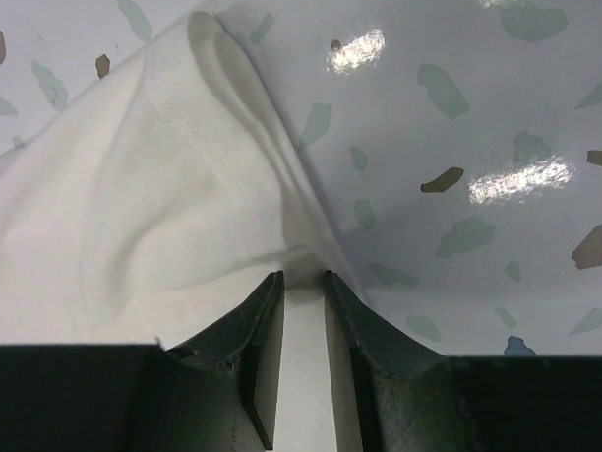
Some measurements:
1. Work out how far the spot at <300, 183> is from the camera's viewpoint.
I'd say 5.5 inches.
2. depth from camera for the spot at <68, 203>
That's 6.7 inches.
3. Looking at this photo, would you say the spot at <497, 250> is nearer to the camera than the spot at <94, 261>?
yes
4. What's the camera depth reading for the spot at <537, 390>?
About 1.2 inches.
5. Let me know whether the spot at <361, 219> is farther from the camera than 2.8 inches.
yes
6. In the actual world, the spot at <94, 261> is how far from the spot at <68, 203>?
About 1.1 inches.
